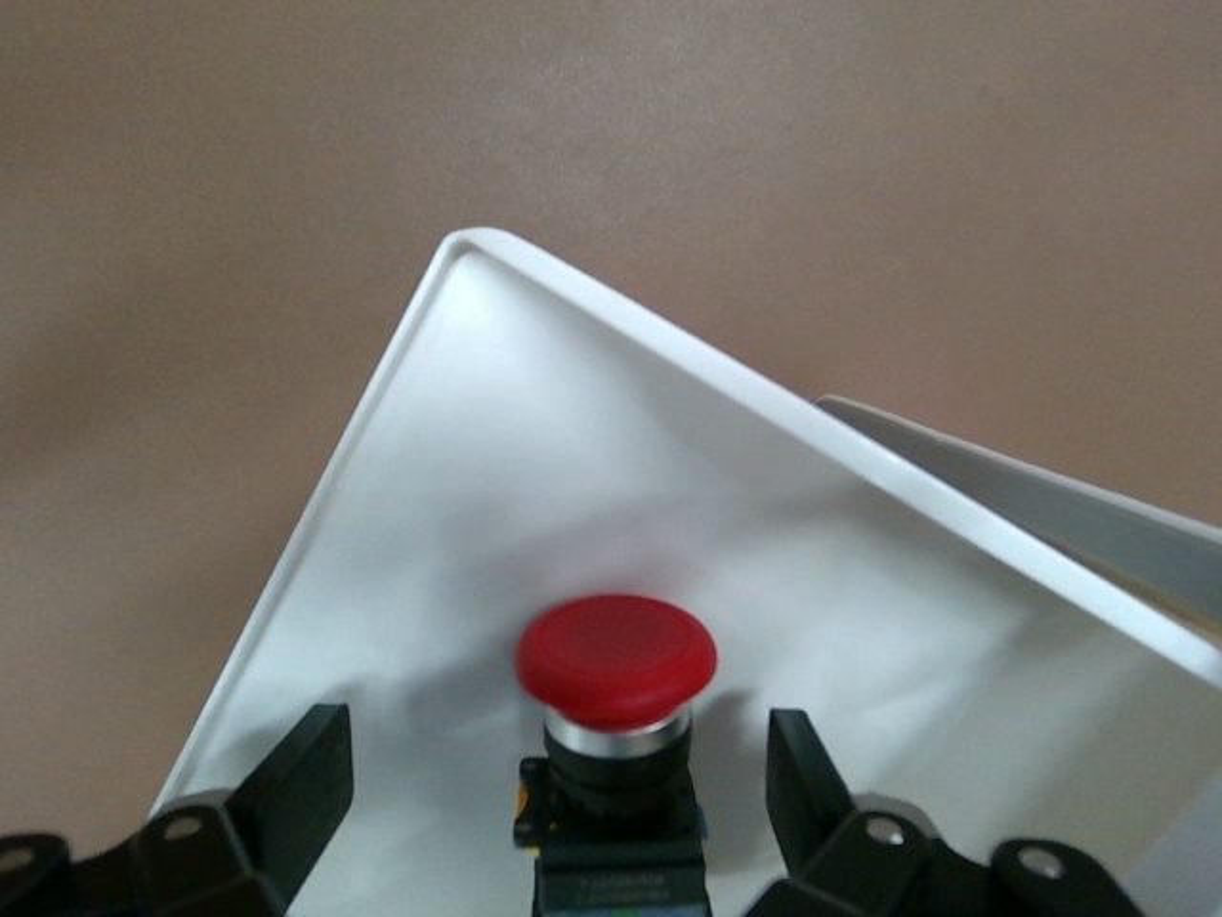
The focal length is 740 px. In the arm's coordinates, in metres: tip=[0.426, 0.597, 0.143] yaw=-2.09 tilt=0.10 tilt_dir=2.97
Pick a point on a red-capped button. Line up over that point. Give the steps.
Red-capped button: at (615, 661)
Spot straight below the gripper: (567, 730)
Error right in the picture ≈ 0.010 m
Error up in the picture ≈ 0.025 m
Picture right, in the arm's axes = (cos(yaw), sin(yaw)) = (cos(-2.09), sin(-2.09)) = (-0.496, -0.868)
Picture up, in the arm's axes = (-sin(yaw), cos(yaw)) = (0.868, -0.496)
Move = error right * picture right + error up * picture up = 0.010 * (-0.496, -0.868) + 0.025 * (0.868, -0.496) = (0.017, -0.021) m
Goal = tip + move = (0.426, 0.597) + (0.017, -0.021) = (0.443, 0.576) m
Length of the move = sqrt(0.017^2 + (-0.021)^2) = 0.027 m
Lined up before moving (within 0.02 m)? 0.027 >= 0.02, so no
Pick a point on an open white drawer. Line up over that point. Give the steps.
Open white drawer: at (384, 438)
Spot straight below the gripper: (567, 730)
Error right in the picture ≈ -0.034 m
Error up in the picture ≈ 0.068 m
Picture right, in the arm's axes = (cos(yaw), sin(yaw)) = (cos(-2.09), sin(-2.09)) = (-0.496, -0.868)
Picture up, in the arm's axes = (-sin(yaw), cos(yaw)) = (0.868, -0.496)
Move = error right * picture right + error up * picture up = -0.034 * (-0.496, -0.868) + 0.068 * (0.868, -0.496) = (0.076, -0.004) m
Goal = tip + move = (0.426, 0.597) + (0.076, -0.004) = (0.502, 0.593) m
Length of the move = sqrt(0.076^2 + (-0.004)^2) = 0.076 m
Lined up before moving (within 0.02 m)? 0.076 >= 0.02, so no
